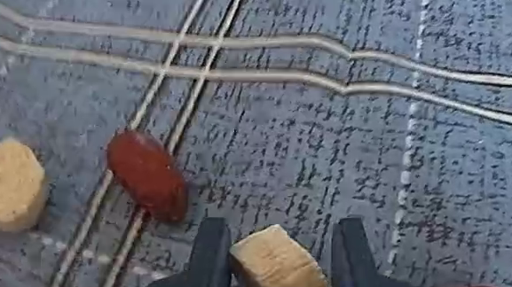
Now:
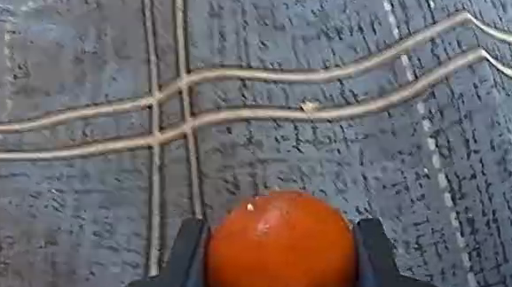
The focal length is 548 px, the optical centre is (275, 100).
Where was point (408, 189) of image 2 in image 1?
out of view
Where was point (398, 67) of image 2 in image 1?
out of view
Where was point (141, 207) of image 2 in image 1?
out of view
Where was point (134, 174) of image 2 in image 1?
out of view
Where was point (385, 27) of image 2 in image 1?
out of view
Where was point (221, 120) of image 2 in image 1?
out of view
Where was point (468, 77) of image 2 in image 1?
out of view
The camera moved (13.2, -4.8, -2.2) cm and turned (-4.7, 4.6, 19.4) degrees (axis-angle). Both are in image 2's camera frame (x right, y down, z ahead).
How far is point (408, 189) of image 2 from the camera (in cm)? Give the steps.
Same point in image 1: out of view, so can't triangulate
Estimated depth ≈ 14.6 cm
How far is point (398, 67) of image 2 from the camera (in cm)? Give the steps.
Same point in image 1: out of view, so can't triangulate
Estimated depth ≈ 16.3 cm
